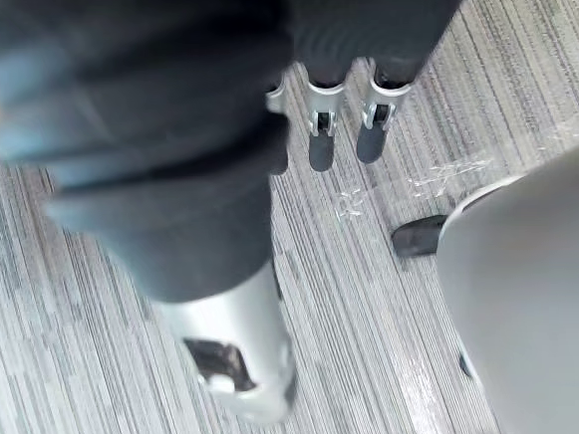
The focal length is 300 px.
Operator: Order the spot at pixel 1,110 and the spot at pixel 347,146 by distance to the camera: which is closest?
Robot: Between the spot at pixel 1,110 and the spot at pixel 347,146, the one closer to the camera is the spot at pixel 1,110.
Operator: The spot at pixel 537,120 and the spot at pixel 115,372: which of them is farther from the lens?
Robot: Of the two, the spot at pixel 537,120 and the spot at pixel 115,372, the farther is the spot at pixel 115,372.
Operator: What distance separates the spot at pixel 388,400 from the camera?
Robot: The camera sees the spot at pixel 388,400 at a depth of 0.563 m.
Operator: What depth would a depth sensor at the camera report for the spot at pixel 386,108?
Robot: Along the camera's viewing axis, the spot at pixel 386,108 is 0.144 m out.
